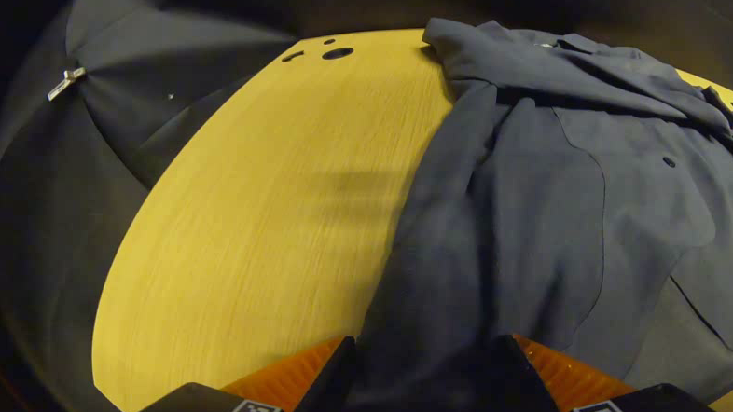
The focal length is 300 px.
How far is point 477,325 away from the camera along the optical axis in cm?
14.1

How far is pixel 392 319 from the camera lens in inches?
5.87

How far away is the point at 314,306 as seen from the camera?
174mm

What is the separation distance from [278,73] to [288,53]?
0.352 ft

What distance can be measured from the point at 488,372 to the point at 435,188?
0.455 feet

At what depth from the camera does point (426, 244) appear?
0.571 ft

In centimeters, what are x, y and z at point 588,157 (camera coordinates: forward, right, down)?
(19.5, 18.2, -4.9)

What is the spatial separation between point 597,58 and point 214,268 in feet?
1.834

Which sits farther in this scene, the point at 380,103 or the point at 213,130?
the point at 213,130

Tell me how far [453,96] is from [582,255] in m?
0.230

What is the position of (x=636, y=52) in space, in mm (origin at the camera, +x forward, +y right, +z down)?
(286, 437, -319)

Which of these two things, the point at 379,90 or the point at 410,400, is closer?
the point at 410,400

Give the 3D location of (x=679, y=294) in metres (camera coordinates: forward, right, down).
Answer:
(0.105, 0.200, 0.066)

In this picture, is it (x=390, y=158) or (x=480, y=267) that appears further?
(x=390, y=158)

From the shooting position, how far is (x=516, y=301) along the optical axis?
142 mm

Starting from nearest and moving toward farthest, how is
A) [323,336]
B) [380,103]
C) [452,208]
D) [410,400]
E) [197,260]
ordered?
[410,400]
[323,336]
[452,208]
[197,260]
[380,103]

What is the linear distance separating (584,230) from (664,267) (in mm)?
70

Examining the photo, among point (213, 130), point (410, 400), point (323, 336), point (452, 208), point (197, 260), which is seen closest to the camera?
point (410, 400)

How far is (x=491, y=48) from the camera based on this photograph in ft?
0.948

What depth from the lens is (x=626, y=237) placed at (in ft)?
0.479

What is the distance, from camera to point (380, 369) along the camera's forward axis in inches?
5.26

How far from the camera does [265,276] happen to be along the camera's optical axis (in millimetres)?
196

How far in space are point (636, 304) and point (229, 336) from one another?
0.265 meters
